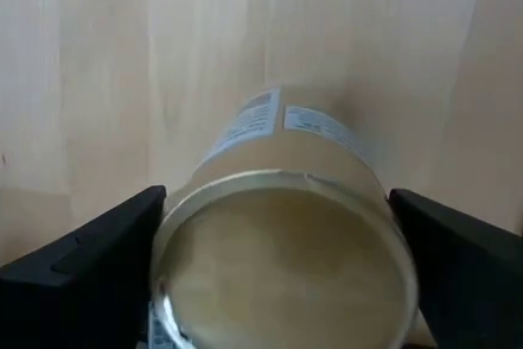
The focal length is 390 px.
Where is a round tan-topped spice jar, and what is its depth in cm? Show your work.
Location: (282, 254)
Endpoints: (164, 219), (394, 219)
Apparent size = 394 - 164 = 230 px
Physical size ≈ 4.7 cm
Distance from the camera = focal length × physical size / apparent size = 390 × 4.7 / 230 = 8.0 cm
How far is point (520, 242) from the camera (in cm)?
7.2
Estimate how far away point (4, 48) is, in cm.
19.4
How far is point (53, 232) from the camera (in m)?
0.225
